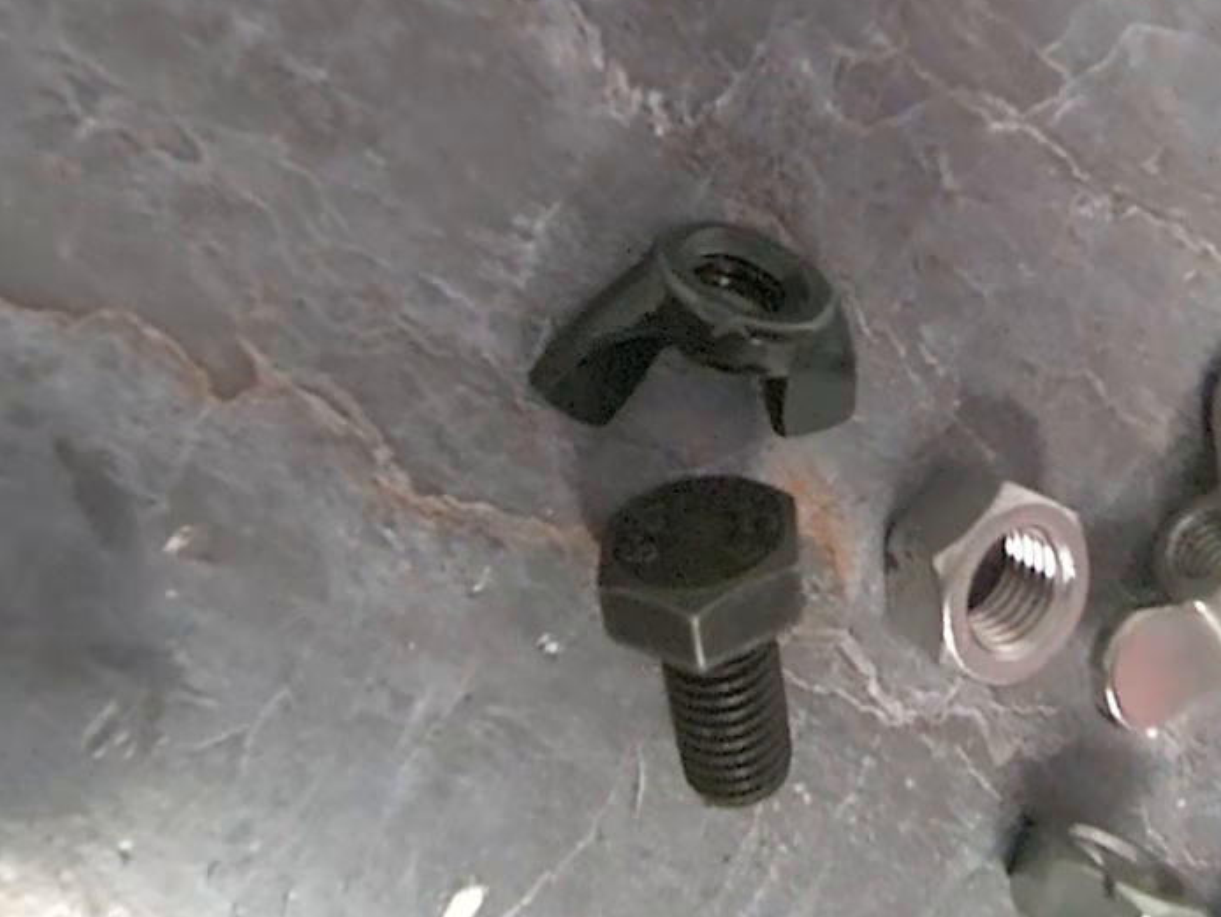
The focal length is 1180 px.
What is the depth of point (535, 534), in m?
0.133
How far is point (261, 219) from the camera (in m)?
0.116
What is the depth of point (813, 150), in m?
0.141
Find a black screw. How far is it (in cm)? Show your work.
Position in the image: (701, 548)
Endpoints: (701, 477), (701, 796)
Size in the image = 796 − 477 = 319 px
Real size ≈ 3.5 cm
Distance = focal length × real size ÷ size in the image = 1180 × 3.5 ÷ 319 = 12.9 cm
